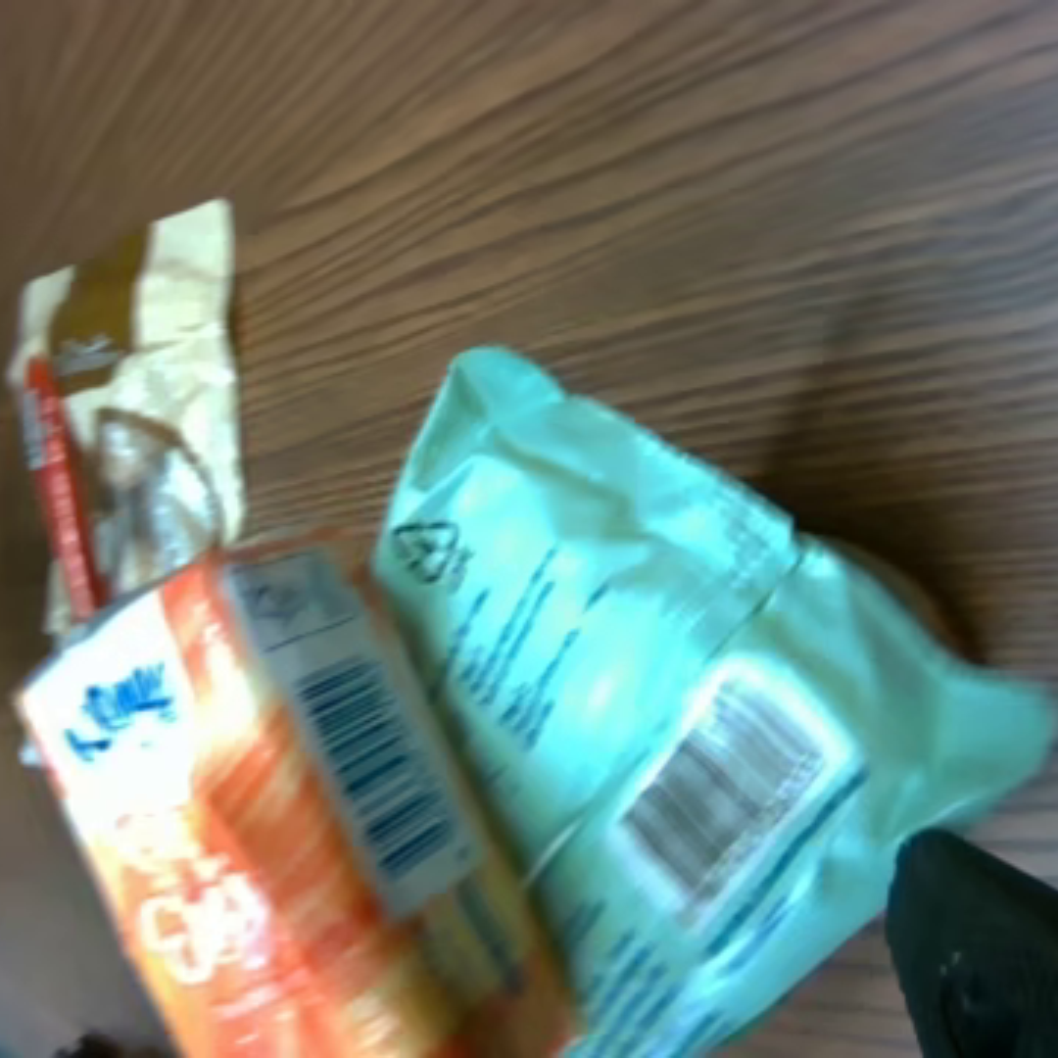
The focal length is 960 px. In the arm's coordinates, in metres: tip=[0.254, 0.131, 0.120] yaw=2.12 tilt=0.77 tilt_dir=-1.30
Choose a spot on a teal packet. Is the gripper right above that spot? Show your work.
Teal packet: at (718, 721)
Spot straight below the gripper: (580, 785)
Error right in the image ≈ 0.014 m
Error up in the image ≈ 0.011 m
Image right, in the arm's axes = (cos(yaw), sin(yaw)) = (cos(2.12), sin(2.12)) = (-0.522, 0.853)
Image up, in the arm's axes = (-sin(yaw), cos(yaw)) = (-0.853, -0.522)
Move = error right · image right + error up · image up = 0.014 · (-0.522, 0.853) + 0.011 · (-0.853, -0.522) = (-0.017, 0.006) m
New position = tip + move = (0.254, 0.131) + (-0.017, 0.006) = (0.237, 0.137) m
Length of the move = √((-0.017)² + 0.006²) = 0.018 m
Lined up (within 0.02 m)? 0.018 < 0.02, so yes
